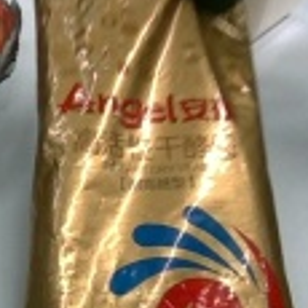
Could you estimate how far the gold packet at <156, 188> is from the camera? Use a full sentence. Answer: The distance from the camera to the gold packet at <156, 188> comes out to 19.6cm.
Could you estimate how far the spot at <97, 92> is from the camera? Use a full sentence. Answer: The distance from the camera to the spot at <97, 92> comes out to 20.6cm.
Could you estimate how far the spot at <145, 228> is from the camera? Use a full sentence. Answer: The distance from the camera to the spot at <145, 228> comes out to 19.0cm.
Could you estimate how far the spot at <20, 60> is from the camera? Use a full sentence. Answer: The distance from the camera to the spot at <20, 60> comes out to 33.9cm.
